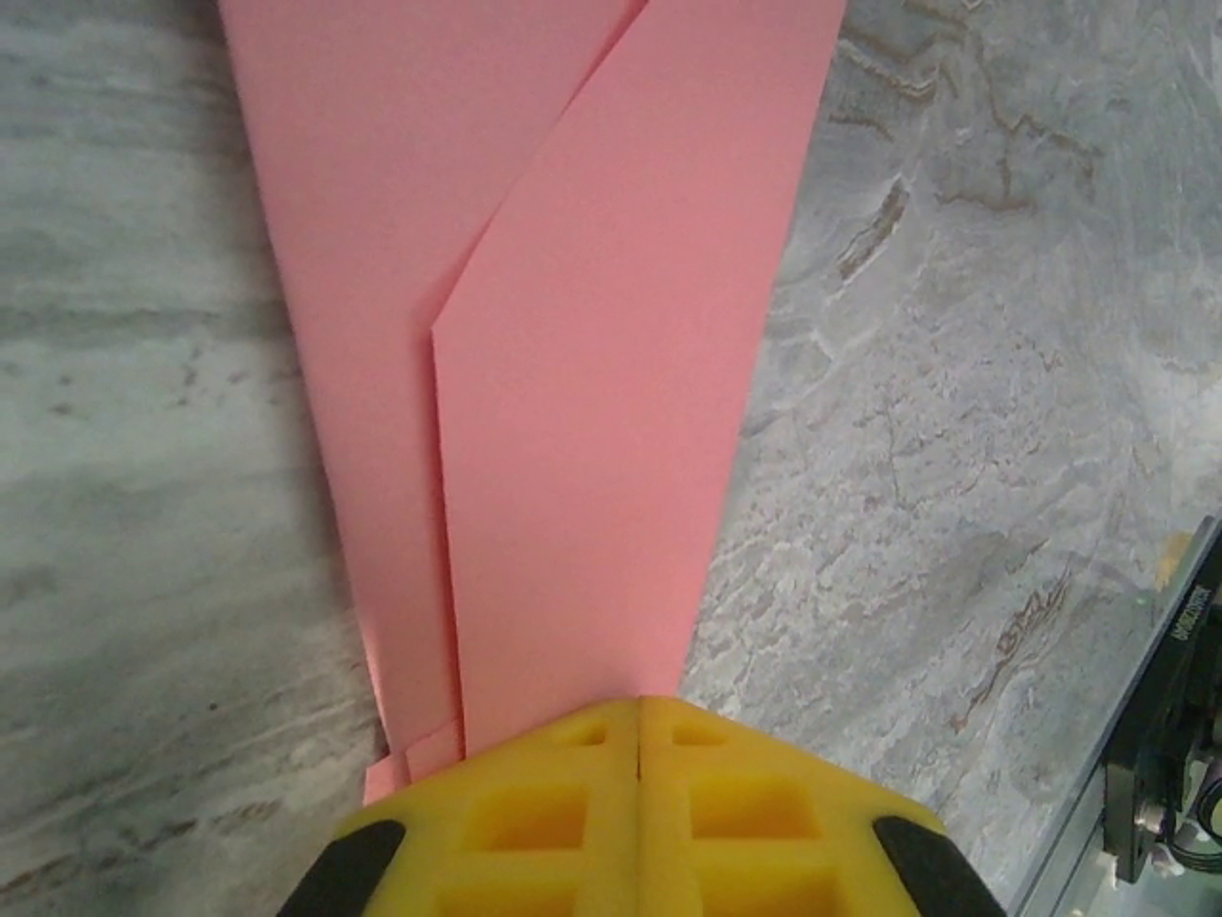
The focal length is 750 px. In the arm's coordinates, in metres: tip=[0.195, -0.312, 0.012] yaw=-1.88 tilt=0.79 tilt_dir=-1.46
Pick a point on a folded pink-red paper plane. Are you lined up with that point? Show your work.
Folded pink-red paper plane: pixel (592, 383)
Where the gripper would land, going straight down: (615, 733)
Gap right in the picture ≈ -0.009 m
Gap up in the picture ≈ 0.044 m
Picture right, in the arm's axes = (cos(yaw), sin(yaw)) = (cos(-1.88), sin(-1.88)) = (-0.304, -0.953)
Picture up, in the arm's axes = (-sin(yaw), cos(yaw)) = (0.953, -0.304)
Move = gap right * picture right + gap up * picture up = -0.009 * (-0.304, -0.953) + 0.044 * (0.953, -0.304) = (0.045, -0.005) m
Target = tip + move = (0.195, -0.312) + (0.045, -0.005) = (0.240, -0.317) m
Length of the move = sqrt(0.045^2 + (-0.005)^2) = 0.045 m
Lined up (within 0.02 m)? 0.045 >= 0.02, so no
